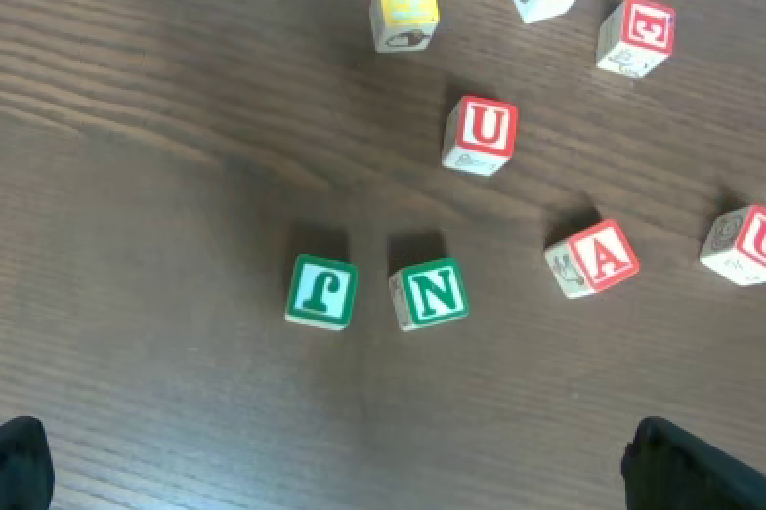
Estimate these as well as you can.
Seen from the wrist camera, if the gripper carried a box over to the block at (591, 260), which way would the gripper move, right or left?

right

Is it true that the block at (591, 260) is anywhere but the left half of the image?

yes

